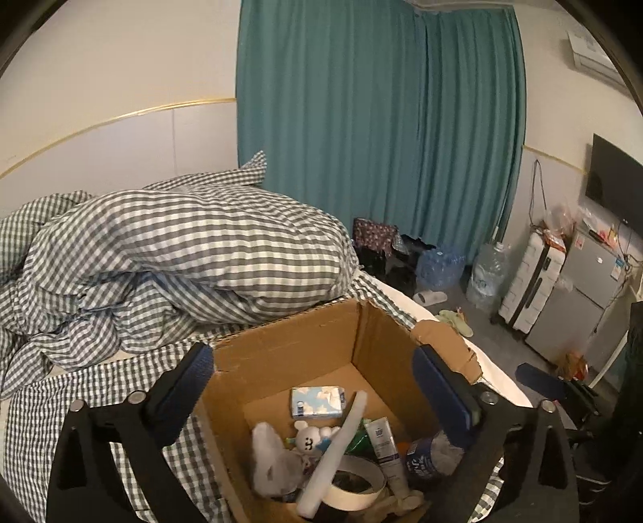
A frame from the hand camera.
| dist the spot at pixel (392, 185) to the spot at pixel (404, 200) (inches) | 9.2 |
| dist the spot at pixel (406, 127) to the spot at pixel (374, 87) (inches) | 19.1 |
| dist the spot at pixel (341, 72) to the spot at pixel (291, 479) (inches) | 73.6 |
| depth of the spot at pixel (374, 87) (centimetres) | 138.8 |
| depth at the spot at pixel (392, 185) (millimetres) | 1956 |
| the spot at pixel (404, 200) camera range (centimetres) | 210.3 |
